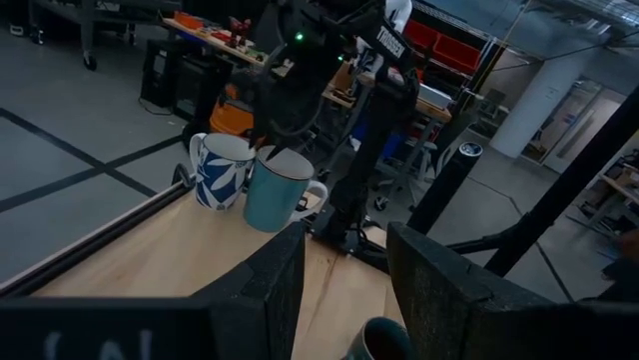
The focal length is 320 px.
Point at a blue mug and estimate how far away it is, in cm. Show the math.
Position in the image: (221, 154)
Edges: (222, 134), (222, 210)
Size in pixels = 210 − 134 = 76 px
True size ≈ 12.4 cm
Depth = focal length × true size / size in pixels = 320 × 12.4 / 76 = 52.2 cm
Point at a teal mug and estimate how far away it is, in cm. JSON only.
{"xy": [380, 343], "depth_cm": 53.5}
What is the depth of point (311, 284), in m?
0.677
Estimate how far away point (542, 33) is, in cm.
444.1
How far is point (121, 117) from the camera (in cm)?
261.5
